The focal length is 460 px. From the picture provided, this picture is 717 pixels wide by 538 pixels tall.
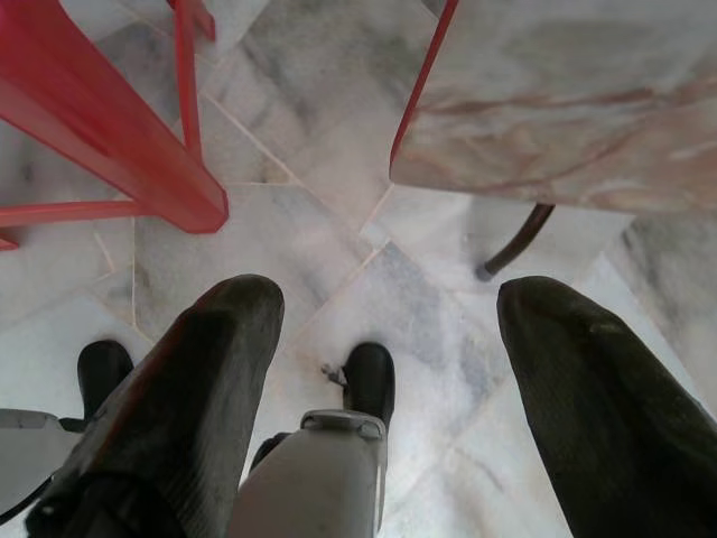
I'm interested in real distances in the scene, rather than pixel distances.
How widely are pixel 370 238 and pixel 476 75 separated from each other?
1.482 ft

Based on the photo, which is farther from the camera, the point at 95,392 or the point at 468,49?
the point at 95,392

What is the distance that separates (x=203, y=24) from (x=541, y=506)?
858 mm

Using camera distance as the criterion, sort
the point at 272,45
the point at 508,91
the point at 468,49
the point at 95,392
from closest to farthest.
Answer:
the point at 468,49 → the point at 508,91 → the point at 95,392 → the point at 272,45

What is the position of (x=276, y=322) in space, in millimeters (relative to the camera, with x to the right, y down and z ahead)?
(-19, 14, 106)

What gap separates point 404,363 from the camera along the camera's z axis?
26.23 inches

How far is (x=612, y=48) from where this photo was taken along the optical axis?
0.656ft

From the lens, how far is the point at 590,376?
6.6cm

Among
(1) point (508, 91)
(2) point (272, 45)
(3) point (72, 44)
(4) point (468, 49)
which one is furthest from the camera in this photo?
(2) point (272, 45)

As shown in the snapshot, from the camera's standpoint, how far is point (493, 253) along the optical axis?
2.251 feet

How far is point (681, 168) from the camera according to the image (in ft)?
1.06

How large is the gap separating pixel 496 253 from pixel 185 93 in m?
0.45

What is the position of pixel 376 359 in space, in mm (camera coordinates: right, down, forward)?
(28, 135, 644)

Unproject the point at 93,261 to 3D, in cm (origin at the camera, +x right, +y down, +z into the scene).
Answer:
(-37.8, -0.5, 63.8)

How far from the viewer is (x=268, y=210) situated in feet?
2.19

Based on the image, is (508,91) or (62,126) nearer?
(508,91)

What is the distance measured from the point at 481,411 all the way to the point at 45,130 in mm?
624

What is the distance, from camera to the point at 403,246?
0.68 metres

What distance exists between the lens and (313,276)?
0.67 metres

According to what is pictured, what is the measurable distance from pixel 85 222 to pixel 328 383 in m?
0.42

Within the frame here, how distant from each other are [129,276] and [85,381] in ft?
0.50

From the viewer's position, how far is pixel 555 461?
3.04 inches

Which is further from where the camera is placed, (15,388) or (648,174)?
(15,388)
